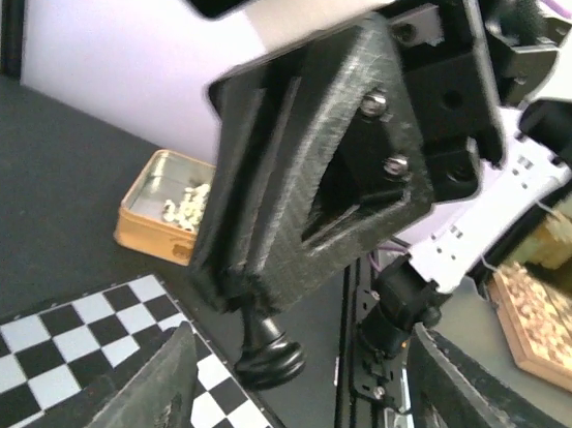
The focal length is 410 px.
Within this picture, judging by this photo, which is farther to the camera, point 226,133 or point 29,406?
point 29,406

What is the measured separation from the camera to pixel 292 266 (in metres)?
0.095

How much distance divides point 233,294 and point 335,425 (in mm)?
428

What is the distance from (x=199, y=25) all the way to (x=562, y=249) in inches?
96.89

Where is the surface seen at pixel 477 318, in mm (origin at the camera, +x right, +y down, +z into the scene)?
(352, 193, 731)

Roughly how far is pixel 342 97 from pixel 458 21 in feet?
0.160

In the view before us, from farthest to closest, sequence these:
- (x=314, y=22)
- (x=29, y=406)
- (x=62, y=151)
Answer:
(x=62, y=151)
(x=29, y=406)
(x=314, y=22)

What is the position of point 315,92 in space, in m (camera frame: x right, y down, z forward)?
(0.008, -0.031, 0.103)

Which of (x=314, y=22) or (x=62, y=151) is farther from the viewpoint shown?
(x=62, y=151)

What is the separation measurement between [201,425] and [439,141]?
356 millimetres

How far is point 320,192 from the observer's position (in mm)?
145

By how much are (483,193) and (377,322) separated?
0.215 m

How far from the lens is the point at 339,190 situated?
0.146 meters

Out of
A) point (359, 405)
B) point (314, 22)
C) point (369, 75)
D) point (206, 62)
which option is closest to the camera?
point (369, 75)

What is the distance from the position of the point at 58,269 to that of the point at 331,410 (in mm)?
353

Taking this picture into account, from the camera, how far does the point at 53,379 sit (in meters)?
0.364

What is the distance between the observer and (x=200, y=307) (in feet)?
1.652

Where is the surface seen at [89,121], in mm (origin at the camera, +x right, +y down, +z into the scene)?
(-354, -167, 739)

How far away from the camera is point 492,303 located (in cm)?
79.1

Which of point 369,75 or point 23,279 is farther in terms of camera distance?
point 23,279

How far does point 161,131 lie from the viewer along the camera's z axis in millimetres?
805

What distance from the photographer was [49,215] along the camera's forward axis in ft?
1.737

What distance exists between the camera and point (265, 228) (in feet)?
0.297
